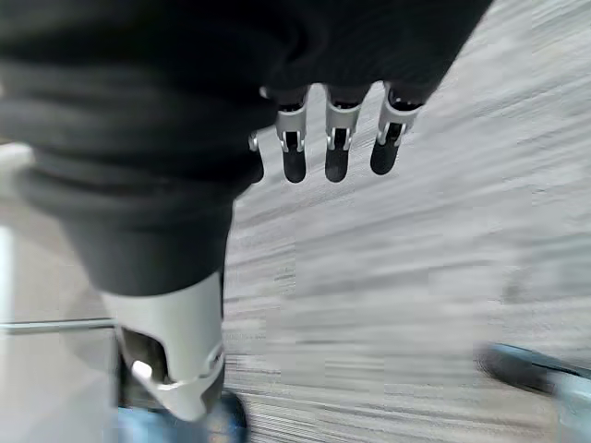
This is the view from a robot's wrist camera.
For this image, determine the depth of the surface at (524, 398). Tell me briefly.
Measured from the camera, the surface at (524, 398) is 49.3 cm away.

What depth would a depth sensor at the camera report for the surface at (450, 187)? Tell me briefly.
Looking through the camera, the surface at (450, 187) is about 59.8 cm away.

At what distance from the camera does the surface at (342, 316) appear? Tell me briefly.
The surface at (342, 316) sits 70.8 cm from the camera.

